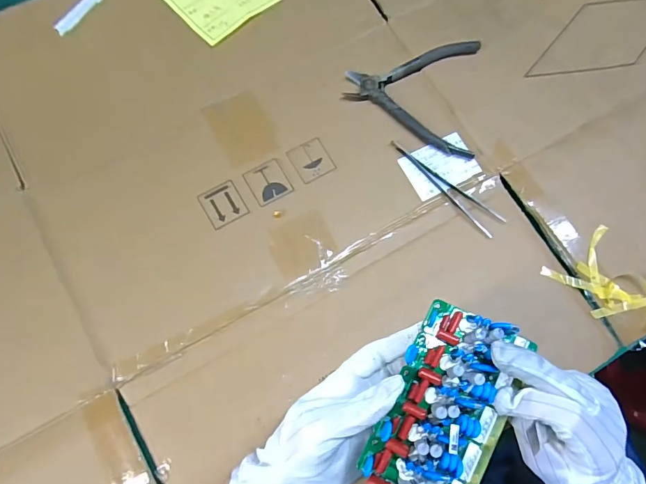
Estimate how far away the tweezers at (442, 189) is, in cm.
39.6
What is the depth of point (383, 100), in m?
0.409
